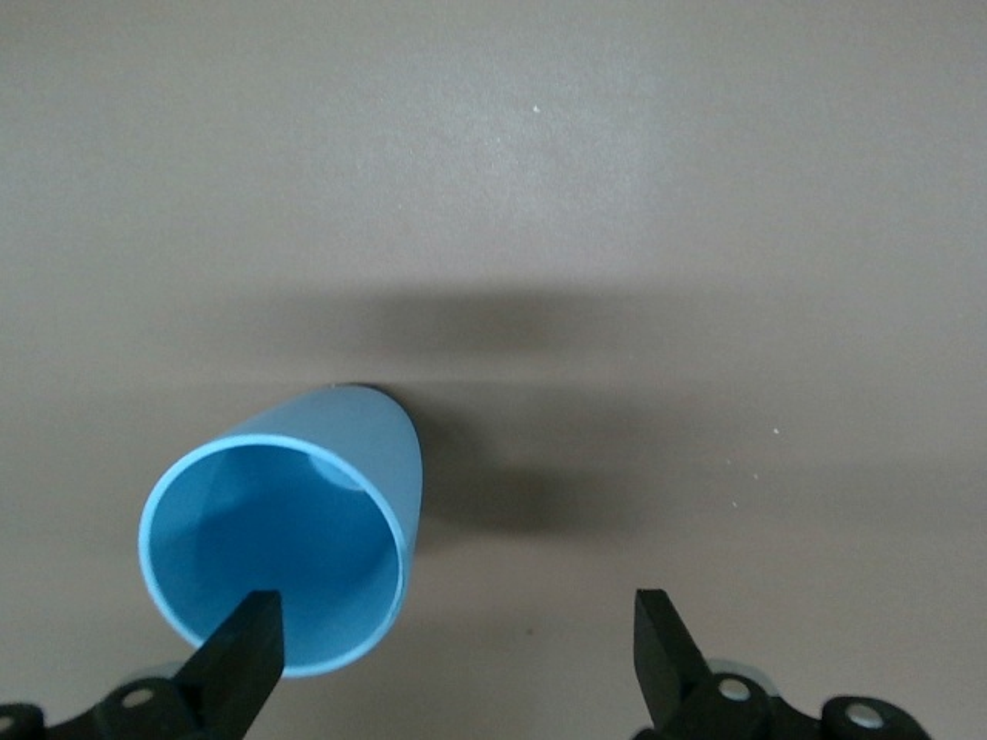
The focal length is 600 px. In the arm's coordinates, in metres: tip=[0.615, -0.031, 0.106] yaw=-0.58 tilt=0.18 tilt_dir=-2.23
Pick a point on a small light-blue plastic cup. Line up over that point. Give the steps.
Small light-blue plastic cup: pixel (299, 504)
Going straight down, the gripper lands at: (478, 450)
Error right in the image ≈ -0.077 m
Error up in the image ≈ -0.016 m
Image right, in the arm's axes = (cos(yaw), sin(yaw)) = (cos(-0.58), sin(-0.58)) = (0.836, -0.548)
Image up, in the arm's axes = (-sin(yaw), cos(yaw)) = (0.548, 0.836)
Move = error right × image right + error up × image up = -0.077 × (0.836, -0.548) + (-0.016) × (0.548, 0.836) = (-0.073, 0.029) m
New position = tip + move = (0.615, -0.031) + (-0.073, 0.029) = (0.542, -0.002) m
Distance to move = √((-0.073)² + 0.029²) = 0.079 m
Already lined up (within 0.02 m)? 0.079 ≥ 0.02, so no
